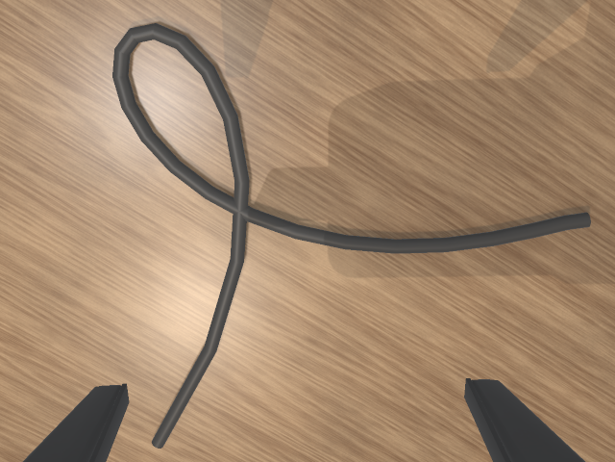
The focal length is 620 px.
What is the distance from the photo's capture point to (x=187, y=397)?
0.27 m

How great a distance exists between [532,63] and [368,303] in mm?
112

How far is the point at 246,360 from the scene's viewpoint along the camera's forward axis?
0.27 meters

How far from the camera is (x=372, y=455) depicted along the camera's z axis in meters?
0.29

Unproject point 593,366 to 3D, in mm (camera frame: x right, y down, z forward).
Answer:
(122, 58, 273)

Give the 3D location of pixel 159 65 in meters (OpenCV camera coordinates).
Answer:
(-0.055, -0.061, 0.227)

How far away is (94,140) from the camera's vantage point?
23.6 cm

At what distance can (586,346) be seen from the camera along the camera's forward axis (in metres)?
0.27

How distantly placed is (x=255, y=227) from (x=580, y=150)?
12.8cm

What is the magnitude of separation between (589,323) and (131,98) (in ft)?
0.68

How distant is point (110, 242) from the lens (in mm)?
250

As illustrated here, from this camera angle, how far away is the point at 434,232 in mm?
251

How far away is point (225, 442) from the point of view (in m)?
0.28

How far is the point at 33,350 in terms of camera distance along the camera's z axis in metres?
0.27

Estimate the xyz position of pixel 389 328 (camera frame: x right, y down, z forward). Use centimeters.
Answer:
(3.5, 4.1, 26.5)
